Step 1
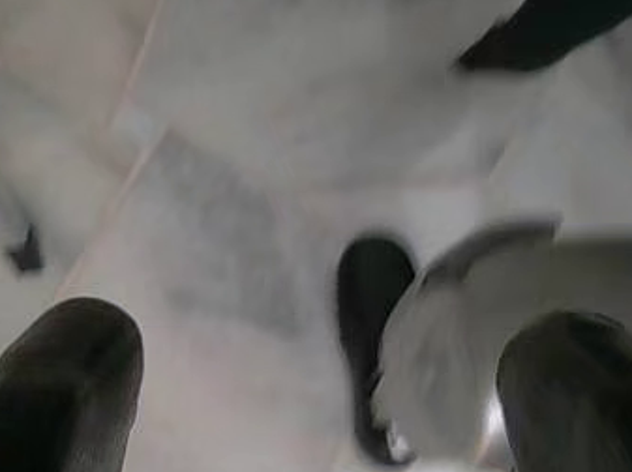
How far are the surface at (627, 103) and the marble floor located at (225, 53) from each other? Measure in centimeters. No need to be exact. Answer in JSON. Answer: {"result_cm": 33}
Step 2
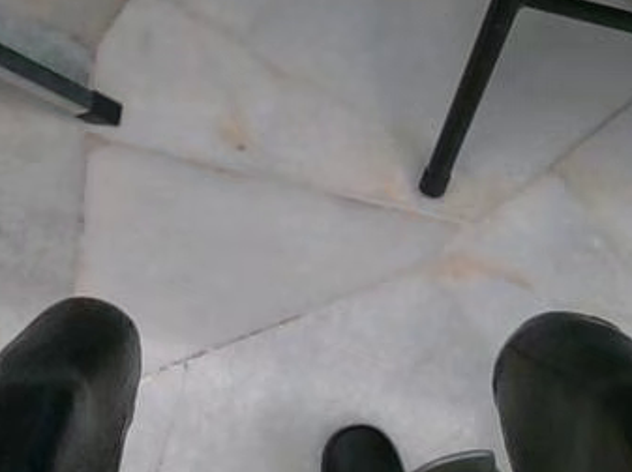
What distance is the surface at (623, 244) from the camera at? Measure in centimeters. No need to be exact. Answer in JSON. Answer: {"result_cm": 66}
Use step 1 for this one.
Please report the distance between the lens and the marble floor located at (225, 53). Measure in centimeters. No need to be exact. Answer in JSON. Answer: {"result_cm": 62}
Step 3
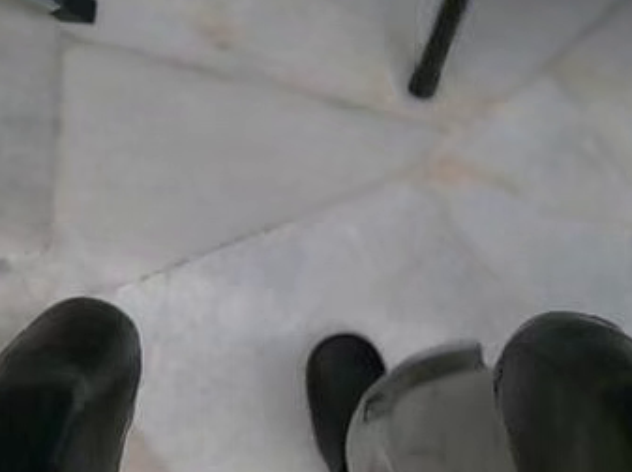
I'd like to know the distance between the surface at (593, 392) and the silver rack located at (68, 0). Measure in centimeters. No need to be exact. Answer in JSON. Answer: {"result_cm": 62}
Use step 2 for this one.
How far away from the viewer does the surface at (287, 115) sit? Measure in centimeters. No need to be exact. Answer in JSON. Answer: {"result_cm": 68}
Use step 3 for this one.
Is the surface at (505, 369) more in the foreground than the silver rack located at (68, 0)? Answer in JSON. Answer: {"result": true}
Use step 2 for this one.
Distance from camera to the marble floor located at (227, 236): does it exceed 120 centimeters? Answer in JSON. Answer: {"result": false}
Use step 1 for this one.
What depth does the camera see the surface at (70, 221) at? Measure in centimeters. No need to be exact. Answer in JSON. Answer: {"result_cm": 60}
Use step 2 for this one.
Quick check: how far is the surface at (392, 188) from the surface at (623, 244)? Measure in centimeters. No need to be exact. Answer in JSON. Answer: {"result_cm": 20}
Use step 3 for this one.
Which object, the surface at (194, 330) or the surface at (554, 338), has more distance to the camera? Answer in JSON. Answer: {"result": "surface at (194, 330)"}
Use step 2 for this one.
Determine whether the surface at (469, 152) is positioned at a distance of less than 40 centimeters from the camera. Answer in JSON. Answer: {"result": false}
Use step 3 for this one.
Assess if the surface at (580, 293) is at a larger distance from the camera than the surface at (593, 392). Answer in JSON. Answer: {"result": true}
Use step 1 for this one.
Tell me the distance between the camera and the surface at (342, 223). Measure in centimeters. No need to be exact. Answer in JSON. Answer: {"result_cm": 62}
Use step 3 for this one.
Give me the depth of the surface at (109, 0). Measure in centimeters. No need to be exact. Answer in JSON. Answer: {"result_cm": 64}
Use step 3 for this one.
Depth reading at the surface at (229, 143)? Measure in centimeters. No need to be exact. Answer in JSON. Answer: {"result_cm": 63}
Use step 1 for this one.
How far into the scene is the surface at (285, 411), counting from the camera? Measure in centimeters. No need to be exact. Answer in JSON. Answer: {"result_cm": 60}
